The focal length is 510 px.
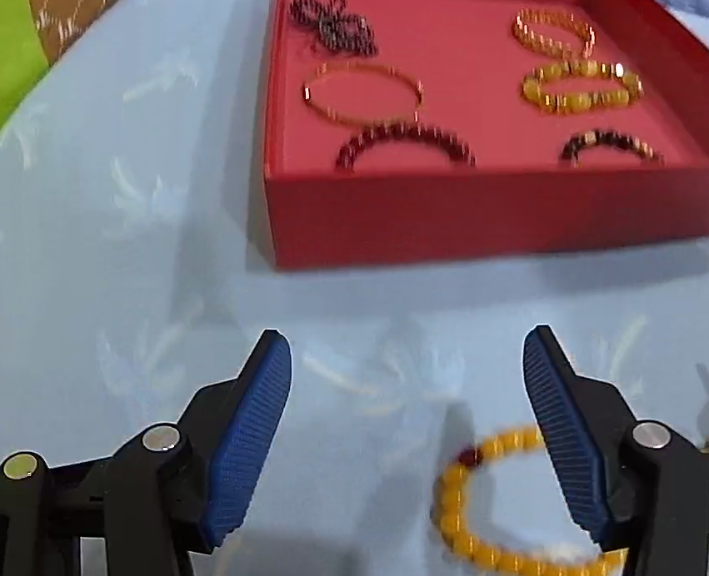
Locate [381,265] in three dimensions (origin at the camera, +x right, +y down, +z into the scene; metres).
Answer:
(0.010, -0.008, 0.185)

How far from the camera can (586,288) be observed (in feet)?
0.611

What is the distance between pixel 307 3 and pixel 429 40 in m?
0.078

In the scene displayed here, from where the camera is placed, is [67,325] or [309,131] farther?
[309,131]

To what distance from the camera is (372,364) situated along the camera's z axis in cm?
16.8

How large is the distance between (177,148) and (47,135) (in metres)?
0.076

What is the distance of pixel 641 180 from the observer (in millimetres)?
158

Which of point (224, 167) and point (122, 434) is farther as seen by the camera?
point (224, 167)

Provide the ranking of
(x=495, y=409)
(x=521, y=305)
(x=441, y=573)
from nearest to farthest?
(x=441, y=573)
(x=495, y=409)
(x=521, y=305)

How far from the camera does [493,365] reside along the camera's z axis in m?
0.169

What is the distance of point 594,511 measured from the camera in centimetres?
6.8

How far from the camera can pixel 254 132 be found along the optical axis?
0.227 meters

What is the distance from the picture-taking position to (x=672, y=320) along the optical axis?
0.179 meters

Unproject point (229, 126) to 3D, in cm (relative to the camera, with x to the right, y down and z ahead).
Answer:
(-6.0, -7.4, 22.8)

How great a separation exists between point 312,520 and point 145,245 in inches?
4.64

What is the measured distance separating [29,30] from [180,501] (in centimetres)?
29.3

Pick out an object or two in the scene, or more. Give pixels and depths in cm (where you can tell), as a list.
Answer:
- red tray [520,211]: 16.5 cm
- yellow bead bracelet [486,528]
- dark red bead bracelet [403,145]
- thin gold bangle [362,93]

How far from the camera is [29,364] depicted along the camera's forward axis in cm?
15.6
